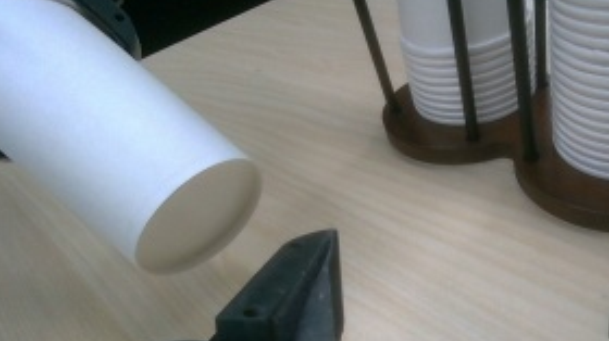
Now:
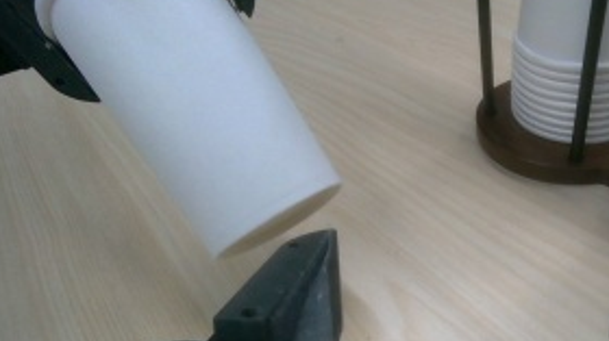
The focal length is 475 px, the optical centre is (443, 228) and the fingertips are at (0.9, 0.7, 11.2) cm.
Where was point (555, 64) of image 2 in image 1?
[435, 52]
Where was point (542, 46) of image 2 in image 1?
[422, 39]
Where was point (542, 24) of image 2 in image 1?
[418, 20]
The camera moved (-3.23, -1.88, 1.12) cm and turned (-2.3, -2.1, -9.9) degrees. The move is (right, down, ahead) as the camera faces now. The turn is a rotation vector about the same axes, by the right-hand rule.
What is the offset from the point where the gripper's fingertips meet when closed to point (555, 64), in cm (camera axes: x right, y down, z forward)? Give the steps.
Same point in image 1: (435, 52)
Lens distortion: small
Without the rotation = (435, 52) rotated by (2.3, 2.1, 9.9) degrees = (485, 33)
Disparity in x = 485 - 555 = -70 px
Pixels from centre = 485 - 443 = 42 px
Depth = (focal length * move right - pixels from centre * move ahead) / disparity = (475 * (-3.23) - 42 * 1.12) / (-70) = (-1534.25 - 47.04) / (-70) = -1581.29 / (-70) = 22.6 cm
Right of the camera = (x - centre x) * depth / focal length = (555 - 443) * 22.6 / 475 = 5.3 cm
Down from the camera = (y - centre y) * depth / focal length = (64 - 228) * 22.6 / 475 = -7.8 cm
Offset = (right, down, depth) - fingertips = (5.3, -7.8, 22.6) - (0.9, 0.7, 11.2) = (4.4, -8.5, 11.4) cm
Would closing now pinch that exact spot? no
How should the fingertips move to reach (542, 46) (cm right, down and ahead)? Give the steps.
Same point in image 1: (422, 39)
Lens distortion: small
Without the rotation = (422, 39) rotated by (2.3, 2.1, 9.9) degrees = (474, 17)
Disparity in x = 474 - 542 = -68 px
Pixels from centre = 474 - 443 = 31 px
Depth = (focal length * move right - pixels from centre * move ahead) / disparity = (475 * (-3.23) - 31 * 1.12) / (-68) = (-1534.25 - 34.72) / (-68) = -1568.97 / (-68) = 23.1 cm
Right of the camera = (x - centre x) * depth / focal length = (542 - 443) * 23.1 / 475 = 4.8 cm
Down from the camera = (y - centre y) * depth / focal length = (46 - 228) * 23.1 / 475 = -8.9 cm
Offset = (right, down, depth) - fingertips = (4.8, -8.9, 23.1) - (0.9, 0.7, 11.2) = (3.9, -9.6, 11.9) cm
Would closing now pinch that exact spot? no
